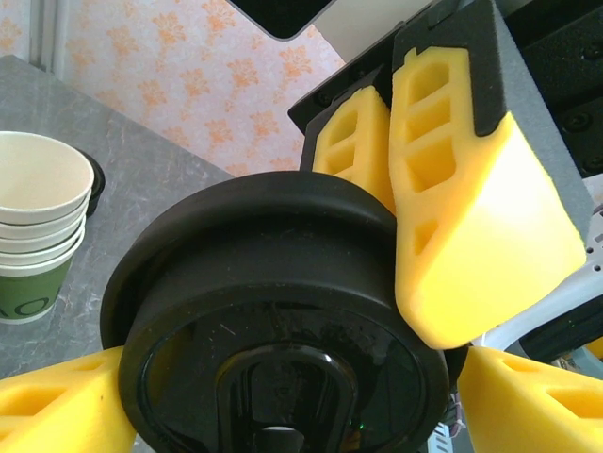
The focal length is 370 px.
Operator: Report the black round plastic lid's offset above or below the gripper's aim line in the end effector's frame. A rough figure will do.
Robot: Shift 3 cm up to line up.
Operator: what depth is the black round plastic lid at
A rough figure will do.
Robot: Roughly 7 cm.
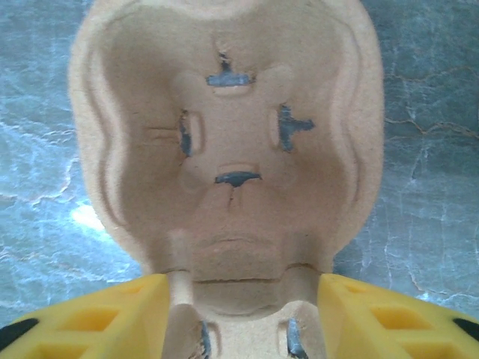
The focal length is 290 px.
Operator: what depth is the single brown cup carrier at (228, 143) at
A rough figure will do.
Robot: Roughly 14 cm.
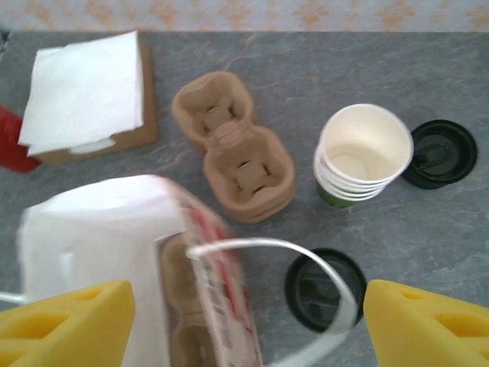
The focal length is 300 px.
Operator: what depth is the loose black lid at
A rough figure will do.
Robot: Roughly 42 cm.
